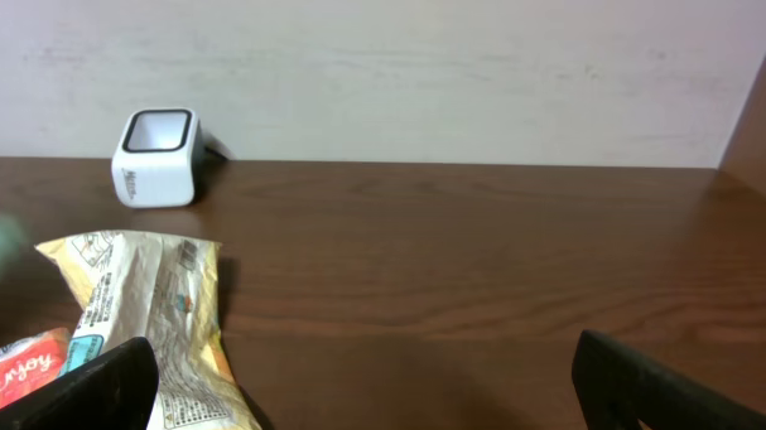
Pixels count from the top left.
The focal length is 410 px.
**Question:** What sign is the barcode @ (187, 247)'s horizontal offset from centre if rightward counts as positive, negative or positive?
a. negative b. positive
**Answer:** a

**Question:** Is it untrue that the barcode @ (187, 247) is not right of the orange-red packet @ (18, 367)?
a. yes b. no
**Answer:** a

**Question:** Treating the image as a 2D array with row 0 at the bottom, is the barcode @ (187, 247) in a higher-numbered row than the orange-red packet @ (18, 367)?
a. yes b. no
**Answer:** a

